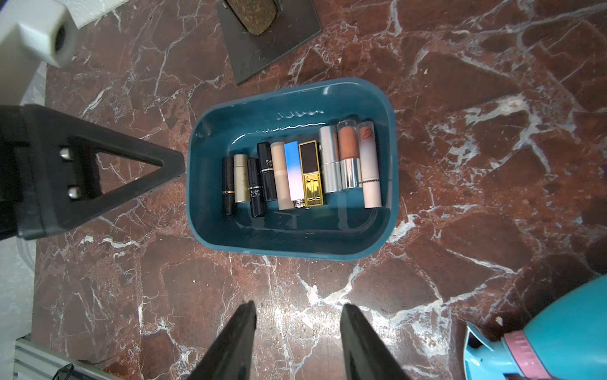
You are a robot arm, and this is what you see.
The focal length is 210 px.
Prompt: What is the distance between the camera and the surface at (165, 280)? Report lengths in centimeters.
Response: 37

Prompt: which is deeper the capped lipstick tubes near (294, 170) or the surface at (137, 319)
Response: surface at (137, 319)

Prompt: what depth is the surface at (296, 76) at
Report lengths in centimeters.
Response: 30

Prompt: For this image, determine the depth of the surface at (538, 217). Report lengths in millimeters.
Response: 202

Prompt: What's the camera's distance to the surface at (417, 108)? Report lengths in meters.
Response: 0.24

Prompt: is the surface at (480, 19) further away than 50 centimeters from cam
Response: No.

